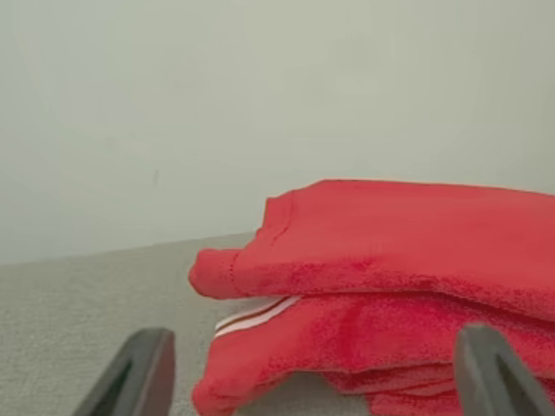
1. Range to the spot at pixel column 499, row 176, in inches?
The spot at pixel column 499, row 176 sits about 25.1 in away.
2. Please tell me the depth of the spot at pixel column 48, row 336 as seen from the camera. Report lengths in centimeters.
It's 38.6 cm away.
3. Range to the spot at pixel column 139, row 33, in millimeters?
Its depth is about 594 mm.
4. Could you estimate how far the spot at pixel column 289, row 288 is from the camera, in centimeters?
It's about 28.7 cm away.
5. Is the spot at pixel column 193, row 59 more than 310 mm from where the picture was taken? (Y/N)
Y.
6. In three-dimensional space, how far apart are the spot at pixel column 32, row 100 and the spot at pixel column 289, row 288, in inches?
Around 16.0 in.
